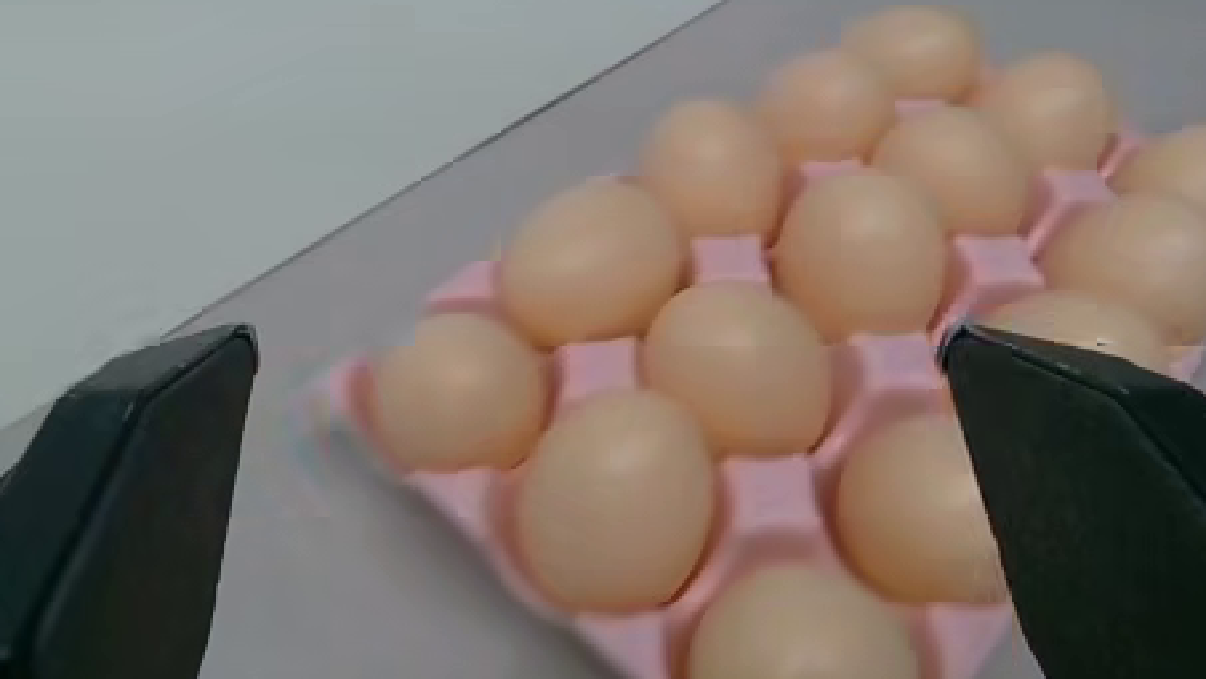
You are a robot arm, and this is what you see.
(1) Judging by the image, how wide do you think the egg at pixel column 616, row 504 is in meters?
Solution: Approx. 0.037 m.
